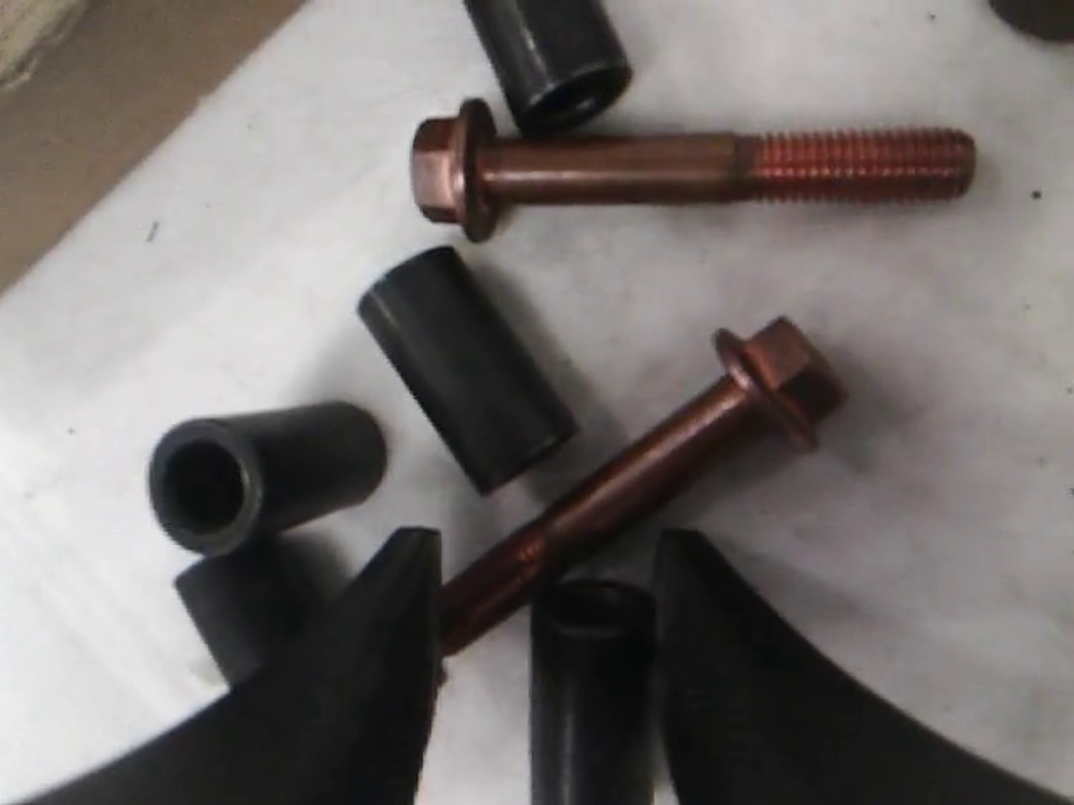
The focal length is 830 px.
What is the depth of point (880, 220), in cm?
10.9
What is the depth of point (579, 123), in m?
0.12
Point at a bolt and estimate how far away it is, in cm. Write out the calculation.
Pixel: (638, 472)
Endpoints: (483, 553), (821, 353)
Size in the image = √((821 − 483)² + (553 − 353)²) = 393 px
True size ≈ 5.6 cm
Depth = focal length × true size ÷ size in the image = 830 × 5.6 ÷ 393 = 11.8 cm
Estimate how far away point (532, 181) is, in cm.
11.1
